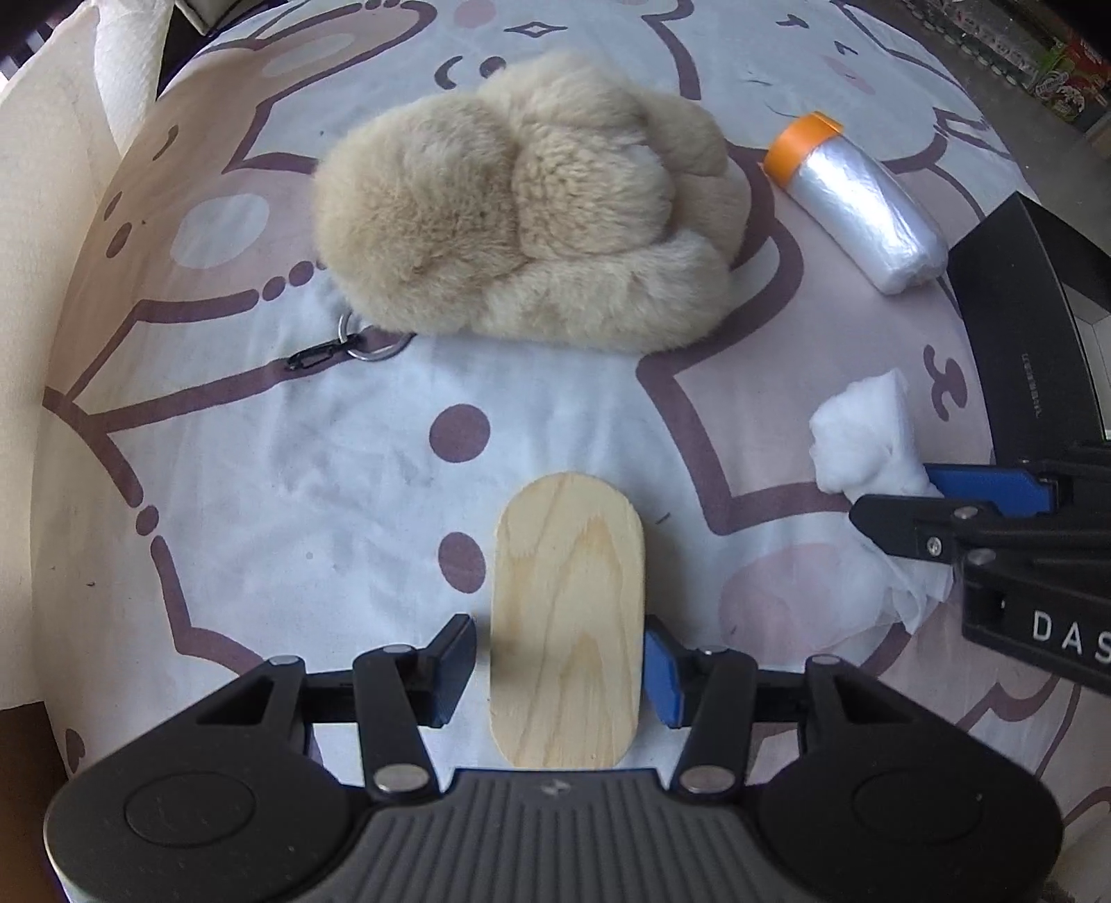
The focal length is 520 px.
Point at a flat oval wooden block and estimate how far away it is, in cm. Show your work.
Location: (568, 619)
Endpoints: (491, 617), (643, 624)
Size in pixels = √((643 − 491)² + (624 − 617)²) = 152 px
Real size ≈ 4.2 cm
Depth = focal length × real size / size in pixels = 520 × 4.2 / 152 = 14.4 cm
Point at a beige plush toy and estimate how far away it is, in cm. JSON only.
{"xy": [528, 202], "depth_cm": 12.5}
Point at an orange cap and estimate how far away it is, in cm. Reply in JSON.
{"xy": [802, 148], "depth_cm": 16.4}
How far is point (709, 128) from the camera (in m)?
0.146
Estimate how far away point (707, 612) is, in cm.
16.7
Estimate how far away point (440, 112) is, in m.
0.113
